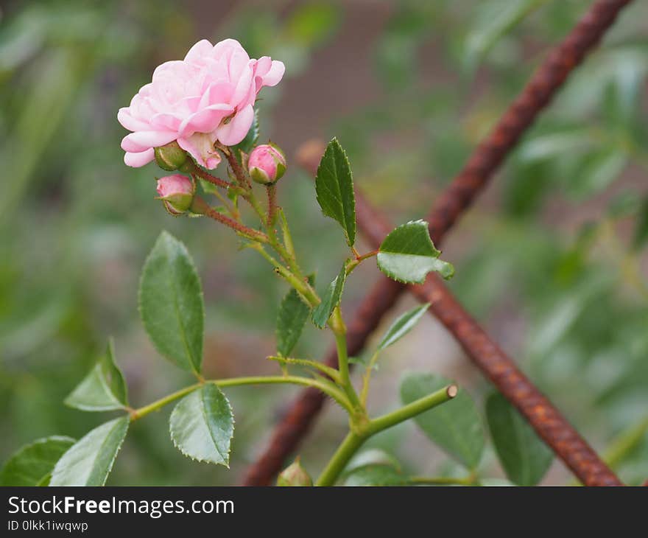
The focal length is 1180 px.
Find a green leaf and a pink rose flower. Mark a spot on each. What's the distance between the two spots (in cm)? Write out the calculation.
Green leaf: pixel (173, 304), depth ≈ 32.8 cm
Pink rose flower: pixel (196, 102), depth ≈ 26.7 cm
Offset in the image plane ≈ 4.9 cm
Depth offset = 32.8 - 26.7 = 6.1 cm
Distance = √(offset in the image plane² + depth offset²) = √(4.9² + 6.1²) = 7.8 cm
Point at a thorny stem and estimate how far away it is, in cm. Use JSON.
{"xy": [239, 383], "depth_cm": 29.8}
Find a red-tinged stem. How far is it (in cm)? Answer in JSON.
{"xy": [226, 220], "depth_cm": 28.0}
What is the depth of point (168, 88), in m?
0.270
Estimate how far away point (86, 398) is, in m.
0.330
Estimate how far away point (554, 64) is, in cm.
34.6
